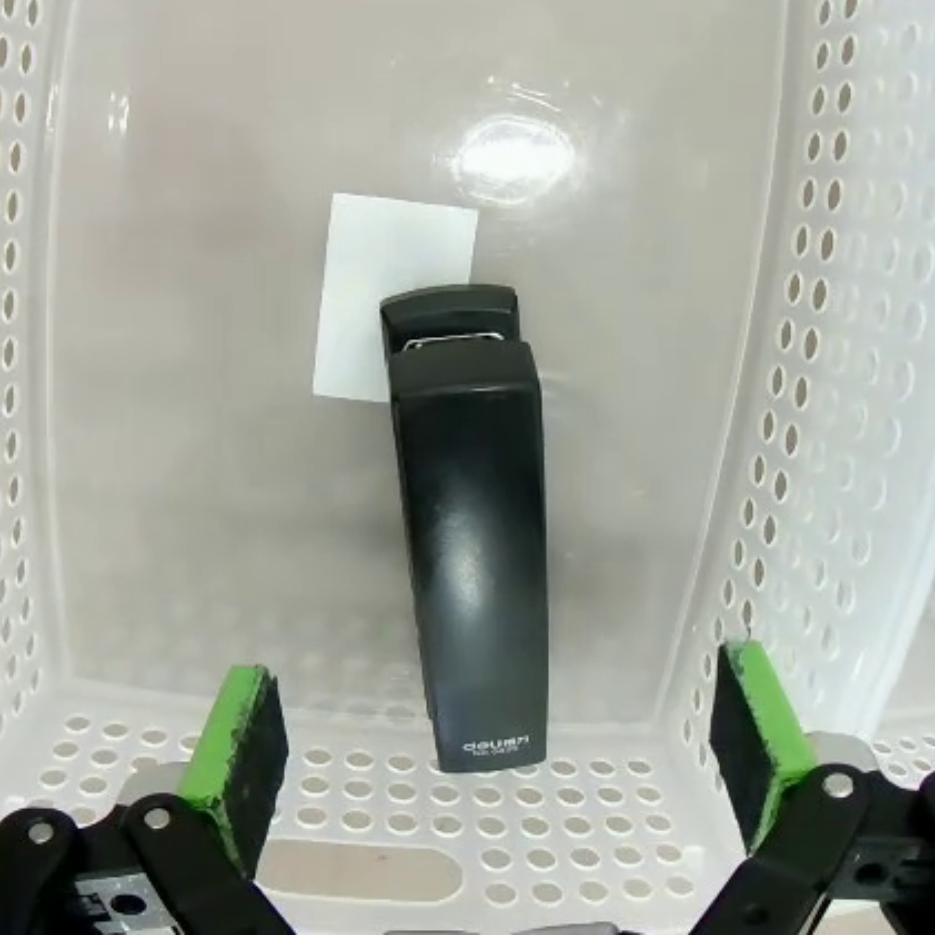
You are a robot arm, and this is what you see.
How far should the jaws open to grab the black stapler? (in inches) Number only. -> 1.1
